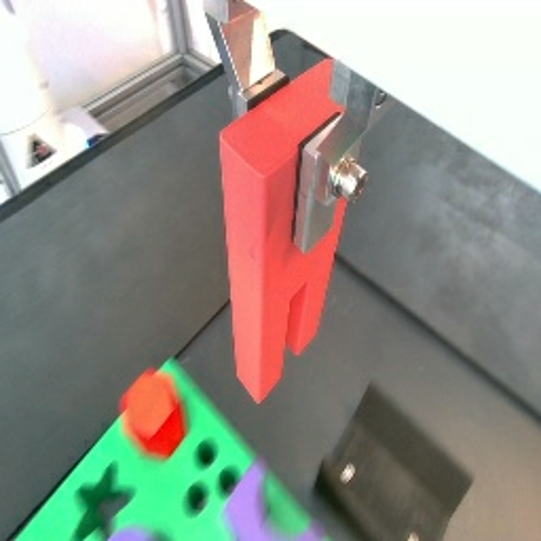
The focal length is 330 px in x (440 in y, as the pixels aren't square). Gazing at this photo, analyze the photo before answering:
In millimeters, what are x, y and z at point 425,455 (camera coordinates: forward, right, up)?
(349, 172, -146)

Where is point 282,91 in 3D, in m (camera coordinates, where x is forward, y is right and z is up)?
(0.139, 0.008, 0.057)

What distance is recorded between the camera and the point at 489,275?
0.412m

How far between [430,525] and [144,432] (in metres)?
0.293

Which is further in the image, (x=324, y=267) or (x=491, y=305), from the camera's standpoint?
(x=491, y=305)

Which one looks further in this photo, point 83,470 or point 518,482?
point 518,482

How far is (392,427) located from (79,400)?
356 millimetres

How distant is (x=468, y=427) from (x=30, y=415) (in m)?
0.494

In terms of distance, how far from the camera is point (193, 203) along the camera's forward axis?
45.1 centimetres

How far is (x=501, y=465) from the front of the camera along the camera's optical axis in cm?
36.7

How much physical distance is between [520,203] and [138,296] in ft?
1.565

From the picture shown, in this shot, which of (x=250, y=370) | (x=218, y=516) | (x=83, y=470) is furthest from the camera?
(x=83, y=470)

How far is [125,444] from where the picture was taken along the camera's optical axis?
0.341 meters

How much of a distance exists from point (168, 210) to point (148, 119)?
0.091m

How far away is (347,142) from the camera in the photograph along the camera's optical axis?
0.114m

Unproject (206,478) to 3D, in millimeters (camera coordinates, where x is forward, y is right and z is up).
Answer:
(323, -57, -152)

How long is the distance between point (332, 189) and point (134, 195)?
351 millimetres

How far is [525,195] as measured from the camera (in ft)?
1.299

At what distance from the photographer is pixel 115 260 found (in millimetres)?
399

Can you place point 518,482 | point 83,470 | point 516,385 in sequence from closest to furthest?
point 83,470 < point 518,482 < point 516,385

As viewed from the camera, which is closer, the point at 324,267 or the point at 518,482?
the point at 324,267

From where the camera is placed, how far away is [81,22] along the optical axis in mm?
768

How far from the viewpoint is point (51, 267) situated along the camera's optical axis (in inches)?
14.27
